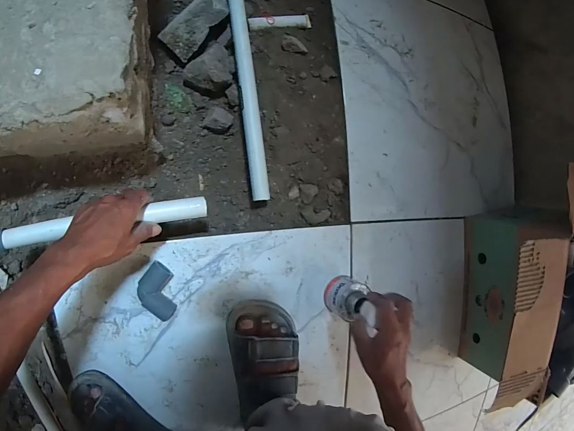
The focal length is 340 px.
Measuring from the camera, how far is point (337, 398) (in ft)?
1.933

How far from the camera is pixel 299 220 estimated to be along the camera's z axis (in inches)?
22.25

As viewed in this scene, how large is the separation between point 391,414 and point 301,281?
259 millimetres

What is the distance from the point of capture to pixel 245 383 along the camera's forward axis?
0.476 m

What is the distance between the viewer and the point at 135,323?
1.526ft

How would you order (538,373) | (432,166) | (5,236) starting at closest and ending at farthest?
1. (5,236)
2. (538,373)
3. (432,166)

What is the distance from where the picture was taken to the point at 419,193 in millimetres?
613

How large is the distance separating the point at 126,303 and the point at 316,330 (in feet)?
1.066

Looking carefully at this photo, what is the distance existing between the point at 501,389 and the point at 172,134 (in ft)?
2.339

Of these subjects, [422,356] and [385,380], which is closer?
[385,380]

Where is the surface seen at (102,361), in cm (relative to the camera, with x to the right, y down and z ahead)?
(-30.1, 23.1, 45.0)

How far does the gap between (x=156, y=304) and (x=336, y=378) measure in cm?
37.4

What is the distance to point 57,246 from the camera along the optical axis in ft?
0.937

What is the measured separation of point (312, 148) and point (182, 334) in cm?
37.4

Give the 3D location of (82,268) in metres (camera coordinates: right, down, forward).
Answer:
(-0.201, 0.047, 0.283)

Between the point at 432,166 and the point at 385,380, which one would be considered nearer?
the point at 385,380

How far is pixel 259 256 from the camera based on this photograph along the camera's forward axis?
0.522m

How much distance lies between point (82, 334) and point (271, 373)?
1.022 feet

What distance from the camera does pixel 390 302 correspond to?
429 millimetres

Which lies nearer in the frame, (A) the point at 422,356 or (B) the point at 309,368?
(B) the point at 309,368

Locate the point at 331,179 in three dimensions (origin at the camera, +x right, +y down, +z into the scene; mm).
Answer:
(77, -63, 578)

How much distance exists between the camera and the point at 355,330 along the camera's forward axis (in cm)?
44.3

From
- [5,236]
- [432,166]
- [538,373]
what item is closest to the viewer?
[5,236]
